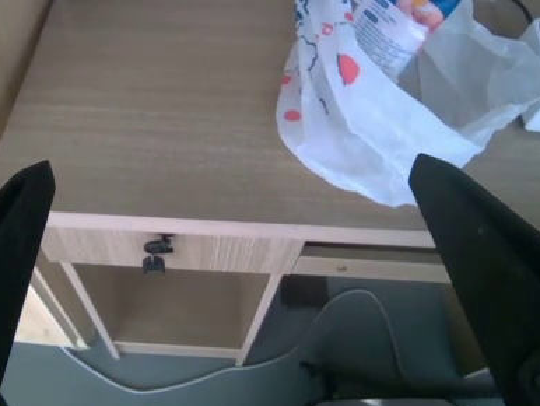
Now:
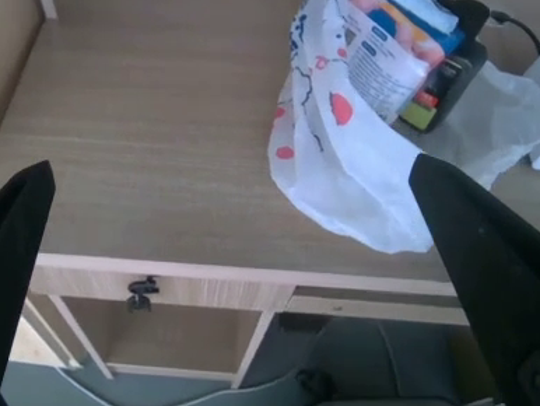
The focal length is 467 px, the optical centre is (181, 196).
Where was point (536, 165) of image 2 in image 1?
[528, 127]
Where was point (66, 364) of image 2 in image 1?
[74, 345]
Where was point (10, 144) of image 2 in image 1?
[27, 114]
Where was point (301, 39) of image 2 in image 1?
[305, 10]
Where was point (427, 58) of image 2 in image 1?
[427, 22]
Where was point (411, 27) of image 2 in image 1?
out of view
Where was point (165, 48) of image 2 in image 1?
[173, 24]
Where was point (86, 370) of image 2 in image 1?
[93, 350]
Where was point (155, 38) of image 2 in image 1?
[163, 15]
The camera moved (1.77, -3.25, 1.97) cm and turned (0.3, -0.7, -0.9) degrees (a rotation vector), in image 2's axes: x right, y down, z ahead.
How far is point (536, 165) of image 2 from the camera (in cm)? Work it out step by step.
In image 1: (528, 127)
Lens distortion: too large to triangulate
Depth by eye ≈ 43.4 cm
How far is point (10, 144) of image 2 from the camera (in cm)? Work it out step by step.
In image 1: (27, 114)
Lens distortion: small
With the camera's turn undone = (27, 114) rotated by (-0.3, 0.7, 0.9) degrees = (35, 114)
Shift in y = 114 − 144 = -30 px
Pixels from centre = 114 − 196 = -82 px
Depth = (focal length × move down − pixels from centre × move ahead) ÷ shift = (467 × (-3.25) − (-82) × 1.97) ÷ (-30) = (-1517.75 − (-161.54)) ÷ (-30) = -1356.21 ÷ (-30) = 45.2 cm
